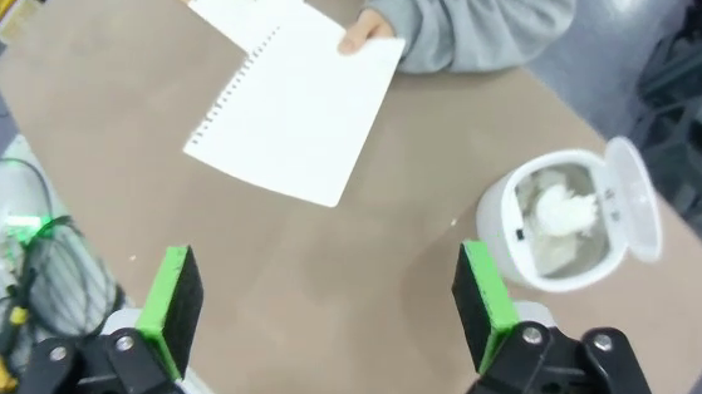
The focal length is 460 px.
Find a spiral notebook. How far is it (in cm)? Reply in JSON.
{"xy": [286, 127], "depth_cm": 39.2}
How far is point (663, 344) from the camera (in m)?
0.487
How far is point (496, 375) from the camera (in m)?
0.081
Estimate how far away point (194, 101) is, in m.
0.591
